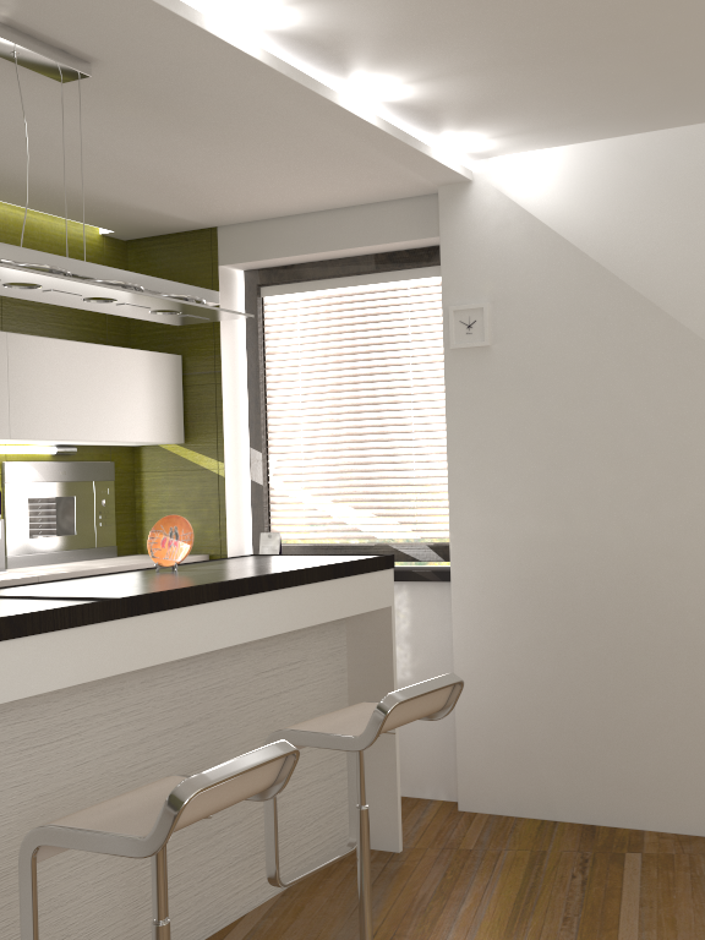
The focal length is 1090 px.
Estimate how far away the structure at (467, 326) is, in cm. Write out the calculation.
Edge pixels: (469, 305), (469, 347)
Actual size ≈ 17.8 cm
Apparent size = 347 − 305 = 42 px
Distance = focal length × actual size ÷ apparent size = 1090 × 17.8 ÷ 42 = 462.0 cm
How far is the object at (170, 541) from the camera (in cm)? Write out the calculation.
Edge pixels: (170, 514), (170, 566)
Actual size ≈ 17.8 cm
Apparent size = 566 − 514 = 52 px
Distance = focal length × actual size ÷ apparent size = 1090 × 17.8 ÷ 52 = 373.1 cm
